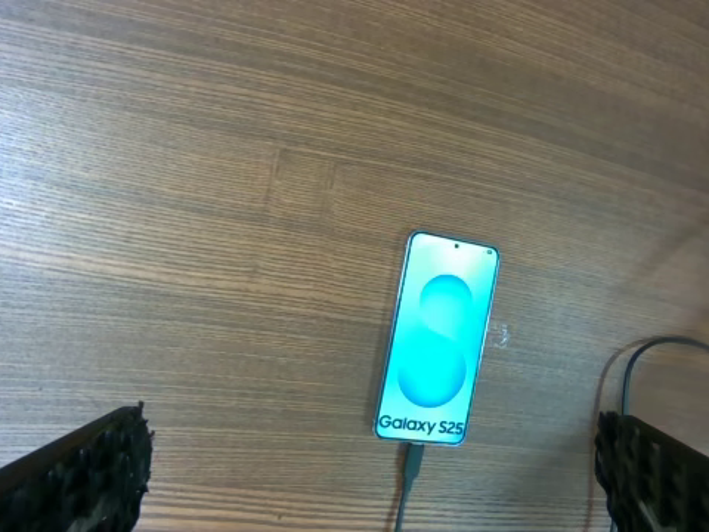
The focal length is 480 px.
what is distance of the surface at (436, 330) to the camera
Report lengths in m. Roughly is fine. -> 0.34 m
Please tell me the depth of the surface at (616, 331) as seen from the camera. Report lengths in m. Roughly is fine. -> 0.38 m
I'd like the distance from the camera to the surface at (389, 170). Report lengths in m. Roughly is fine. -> 0.33 m
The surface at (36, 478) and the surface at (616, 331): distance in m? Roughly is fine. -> 0.41 m
